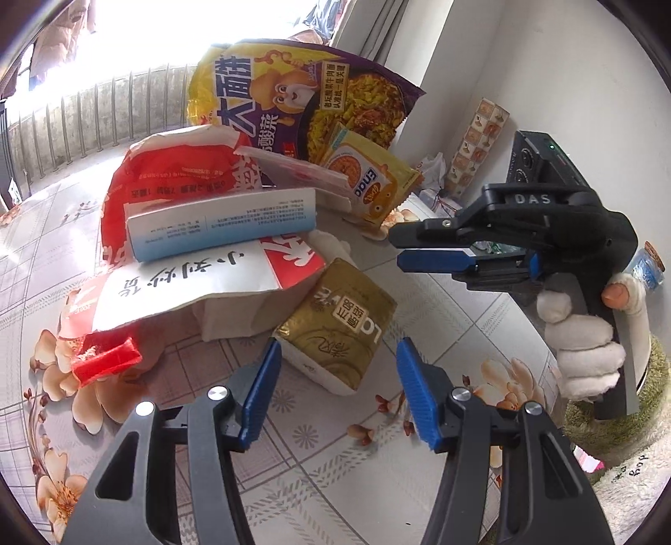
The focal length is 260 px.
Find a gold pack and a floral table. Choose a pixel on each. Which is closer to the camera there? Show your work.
Gold pack: at (340, 323), depth ≈ 14.3 cm
Floral table: at (319, 453), depth ≈ 12.1 cm
Depths: 12.1 < 14.3
Answer: floral table
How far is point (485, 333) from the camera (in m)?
0.215
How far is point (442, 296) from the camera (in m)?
0.232
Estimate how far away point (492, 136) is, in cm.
113.0
